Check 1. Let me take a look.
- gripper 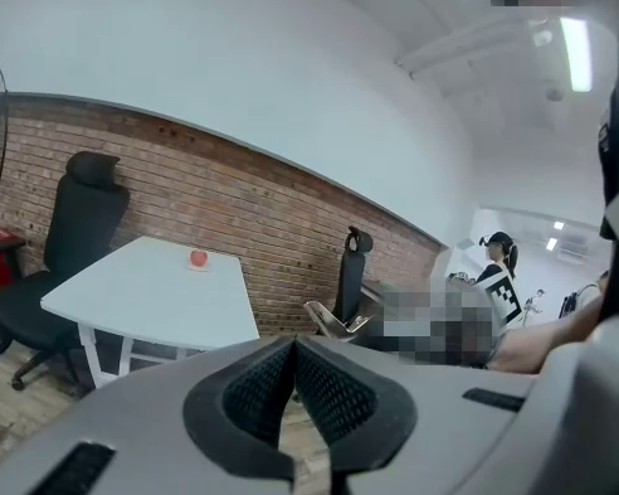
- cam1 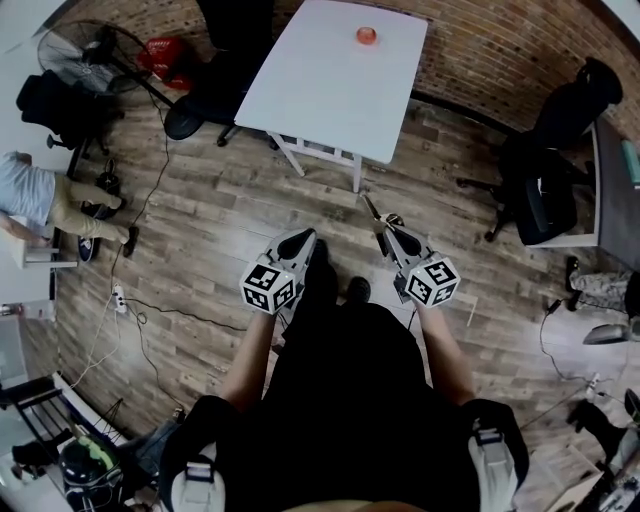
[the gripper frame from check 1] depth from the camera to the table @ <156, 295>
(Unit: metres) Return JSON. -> {"value_m": 0.483}
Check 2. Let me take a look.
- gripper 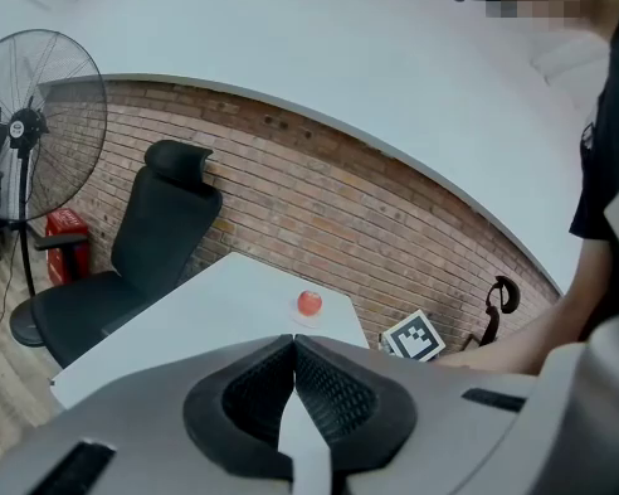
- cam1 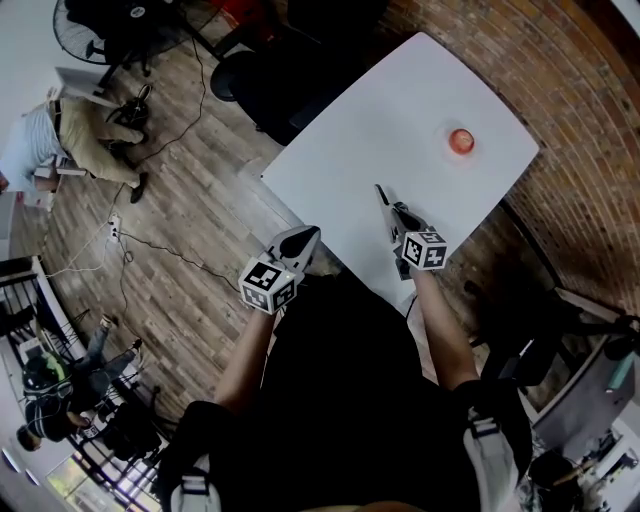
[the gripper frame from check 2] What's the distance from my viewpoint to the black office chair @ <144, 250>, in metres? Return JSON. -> {"value_m": 0.653}
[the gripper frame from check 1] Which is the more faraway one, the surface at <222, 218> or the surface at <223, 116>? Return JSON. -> {"value": "surface at <222, 218>"}
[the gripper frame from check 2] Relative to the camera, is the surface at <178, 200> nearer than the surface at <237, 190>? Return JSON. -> {"value": true}
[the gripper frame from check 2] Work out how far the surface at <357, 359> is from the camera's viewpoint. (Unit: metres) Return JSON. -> {"value_m": 0.080}
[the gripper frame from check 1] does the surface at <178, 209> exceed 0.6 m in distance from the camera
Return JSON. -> {"value": true}
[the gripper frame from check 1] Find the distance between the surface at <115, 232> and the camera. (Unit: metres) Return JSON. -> {"value_m": 0.796}
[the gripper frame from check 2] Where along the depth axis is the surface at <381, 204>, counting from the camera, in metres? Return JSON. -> {"value_m": 0.866}
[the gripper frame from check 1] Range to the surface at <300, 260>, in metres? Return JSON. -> {"value_m": 1.436}
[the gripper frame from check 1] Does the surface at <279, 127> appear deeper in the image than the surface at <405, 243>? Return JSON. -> {"value": false}
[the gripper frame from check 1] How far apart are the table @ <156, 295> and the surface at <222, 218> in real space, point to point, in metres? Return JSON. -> {"value_m": 0.703}
